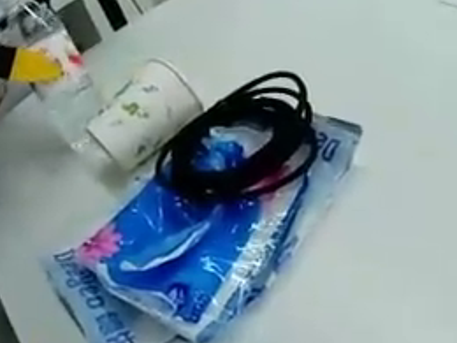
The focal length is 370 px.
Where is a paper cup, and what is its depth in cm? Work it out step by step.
Pixel: (159, 101)
Edge pixels: (107, 153), (183, 77)
Size in pixels = √((183 − 107)² + (153 − 77)²) = 107 px
Actual size ≈ 8.3 cm
Depth = focal length × actual size ÷ size in pixels = 370 × 8.3 ÷ 107 = 28.7 cm
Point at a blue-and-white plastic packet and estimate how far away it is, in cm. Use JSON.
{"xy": [181, 259], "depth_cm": 20.4}
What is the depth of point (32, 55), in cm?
26.1
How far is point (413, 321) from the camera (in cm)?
16.6
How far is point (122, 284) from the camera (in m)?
0.182
